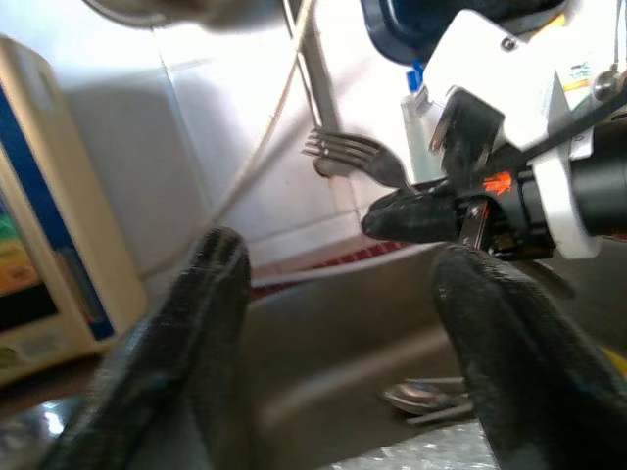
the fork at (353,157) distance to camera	49cm
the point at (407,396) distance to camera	44cm
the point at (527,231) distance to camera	17cm
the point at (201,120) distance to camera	50cm
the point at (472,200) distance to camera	18cm
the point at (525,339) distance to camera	7cm
